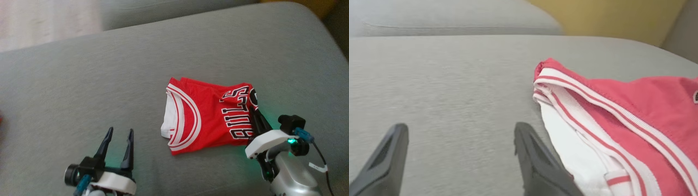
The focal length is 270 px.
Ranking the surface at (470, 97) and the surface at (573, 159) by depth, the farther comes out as the surface at (470, 97).
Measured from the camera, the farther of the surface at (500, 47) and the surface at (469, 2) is the surface at (469, 2).
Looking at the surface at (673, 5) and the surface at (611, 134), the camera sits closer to the surface at (611, 134).
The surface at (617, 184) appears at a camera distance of 18.6 cm.
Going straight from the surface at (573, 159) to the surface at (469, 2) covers 55.9 cm.
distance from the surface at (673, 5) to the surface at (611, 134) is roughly 76.8 cm
